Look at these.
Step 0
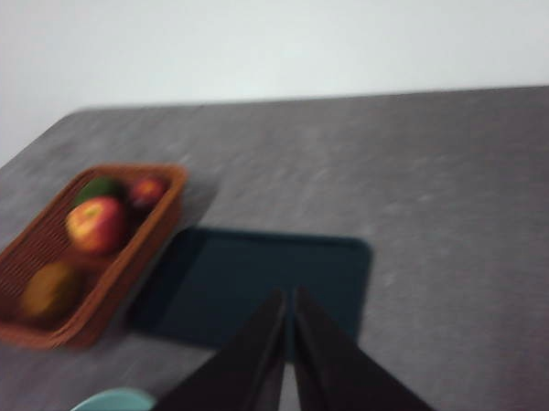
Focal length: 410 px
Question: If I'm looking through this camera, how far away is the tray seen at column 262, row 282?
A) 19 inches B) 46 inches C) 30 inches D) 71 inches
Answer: A)

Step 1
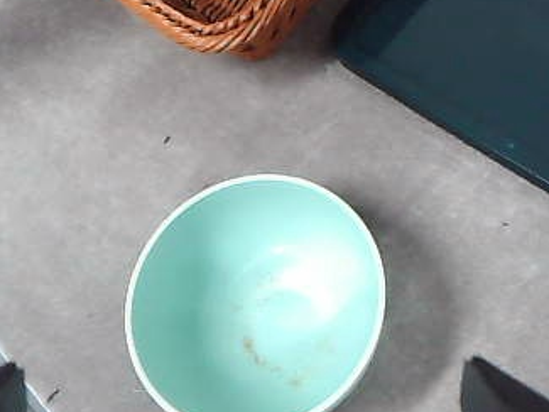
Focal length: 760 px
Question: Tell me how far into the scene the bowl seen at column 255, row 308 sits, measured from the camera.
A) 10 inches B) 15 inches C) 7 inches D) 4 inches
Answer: B)

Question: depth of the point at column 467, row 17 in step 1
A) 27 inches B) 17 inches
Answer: B)

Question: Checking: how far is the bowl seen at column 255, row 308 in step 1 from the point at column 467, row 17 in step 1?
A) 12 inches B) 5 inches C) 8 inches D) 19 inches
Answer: C)

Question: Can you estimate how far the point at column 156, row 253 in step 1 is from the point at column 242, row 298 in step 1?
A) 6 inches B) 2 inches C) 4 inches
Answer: B)

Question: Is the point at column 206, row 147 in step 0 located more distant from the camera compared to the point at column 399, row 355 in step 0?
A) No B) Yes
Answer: B)

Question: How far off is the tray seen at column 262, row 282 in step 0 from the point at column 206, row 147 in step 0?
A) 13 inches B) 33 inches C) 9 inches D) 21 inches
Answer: A)

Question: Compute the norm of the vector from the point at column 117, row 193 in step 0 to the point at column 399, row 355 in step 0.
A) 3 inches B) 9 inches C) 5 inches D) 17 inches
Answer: D)

